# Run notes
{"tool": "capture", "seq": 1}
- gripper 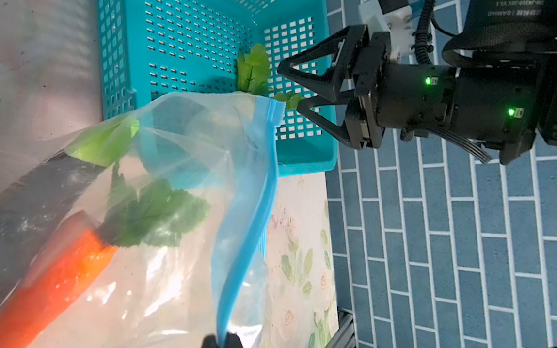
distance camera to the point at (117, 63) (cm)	25.4
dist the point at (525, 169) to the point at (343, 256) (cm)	37.7
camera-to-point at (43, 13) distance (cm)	23.6
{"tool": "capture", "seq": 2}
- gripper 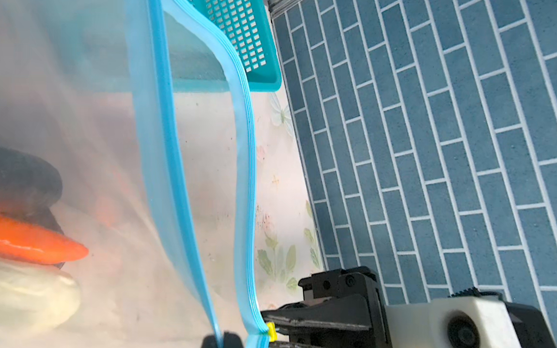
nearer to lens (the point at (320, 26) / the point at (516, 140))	point at (516, 140)
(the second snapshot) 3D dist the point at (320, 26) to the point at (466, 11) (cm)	28.4
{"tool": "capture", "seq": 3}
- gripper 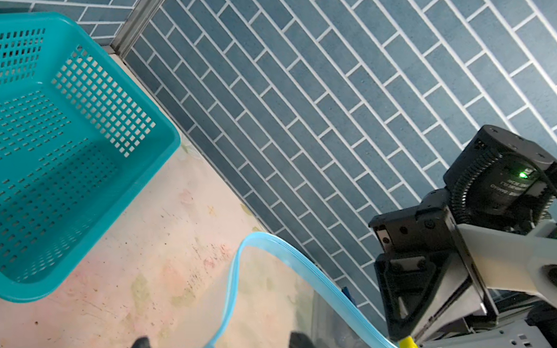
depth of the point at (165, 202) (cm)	55.9
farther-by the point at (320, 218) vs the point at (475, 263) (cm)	56.7
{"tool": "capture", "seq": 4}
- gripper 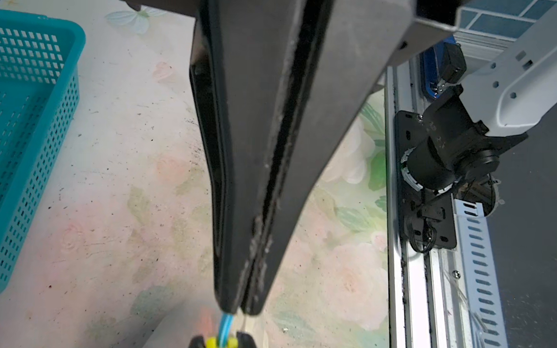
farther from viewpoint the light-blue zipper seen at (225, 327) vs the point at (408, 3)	light-blue zipper seen at (225, 327)
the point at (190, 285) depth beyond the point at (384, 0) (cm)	31.8
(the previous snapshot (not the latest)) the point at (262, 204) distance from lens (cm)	86.5
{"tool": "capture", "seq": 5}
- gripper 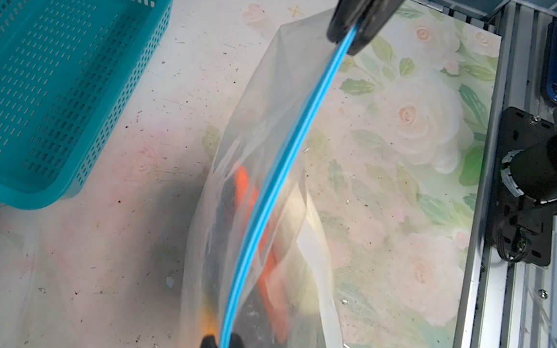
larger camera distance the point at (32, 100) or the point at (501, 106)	point at (501, 106)
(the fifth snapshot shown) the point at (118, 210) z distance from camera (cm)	35.8
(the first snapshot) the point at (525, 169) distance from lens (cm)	65.2
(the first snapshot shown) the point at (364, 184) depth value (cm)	78.8
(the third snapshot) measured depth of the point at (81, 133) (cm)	47.4
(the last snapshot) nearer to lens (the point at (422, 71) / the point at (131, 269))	point at (131, 269)
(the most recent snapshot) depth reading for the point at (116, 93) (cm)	29.2
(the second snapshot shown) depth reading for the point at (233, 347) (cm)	8.7
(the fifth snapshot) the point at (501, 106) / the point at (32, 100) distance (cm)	65.8
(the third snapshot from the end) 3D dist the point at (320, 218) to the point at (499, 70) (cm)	45.2
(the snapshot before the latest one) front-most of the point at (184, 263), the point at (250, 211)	point at (250, 211)
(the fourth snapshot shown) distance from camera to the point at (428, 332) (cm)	43.4
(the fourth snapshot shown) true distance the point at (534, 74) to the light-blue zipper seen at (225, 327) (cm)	36.5
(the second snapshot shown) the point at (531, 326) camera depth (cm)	18.8
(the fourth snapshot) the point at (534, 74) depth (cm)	33.7
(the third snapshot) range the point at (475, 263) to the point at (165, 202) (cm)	44.6
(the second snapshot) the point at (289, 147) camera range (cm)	73.7
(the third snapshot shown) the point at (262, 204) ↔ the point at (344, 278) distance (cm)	28.3
